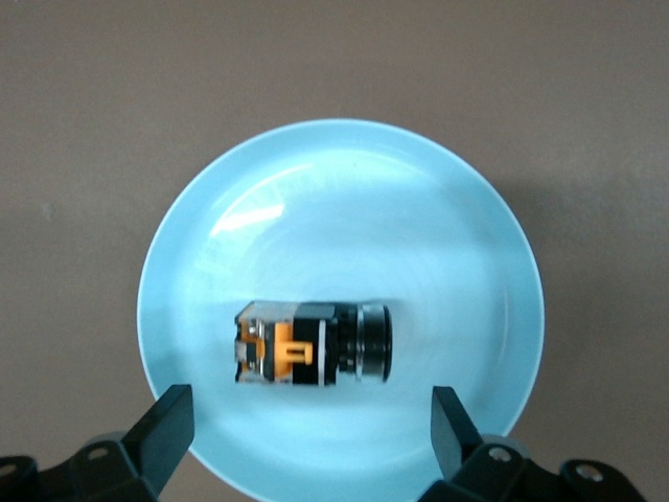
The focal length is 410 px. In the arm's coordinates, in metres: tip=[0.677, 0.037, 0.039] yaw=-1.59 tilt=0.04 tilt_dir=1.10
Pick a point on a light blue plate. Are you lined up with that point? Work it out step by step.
Light blue plate: pixel (321, 209)
Spot straight below the gripper: (320, 372)
Offset right in the picture ≈ 0.003 m
Offset up in the picture ≈ 0.081 m
Picture right, in the arm's axes = (cos(yaw), sin(yaw)) = (cos(-1.59), sin(-1.59)) = (-0.019, -1.000)
Picture up, in the arm's axes = (-sin(yaw), cos(yaw)) = (1.000, -0.019)
Move = offset right × picture right + offset up × picture up = 0.003 × (-0.019, -1.000) + 0.081 × (1.000, -0.019) = (0.081, -0.005) m
Goal = tip + move = (0.677, 0.037) + (0.081, -0.005) = (0.758, 0.032) m
Distance to move = √(0.081² + (-0.005)²) = 0.081 m
Lined up (within 0.02 m)? 0.081 ≥ 0.02, so no
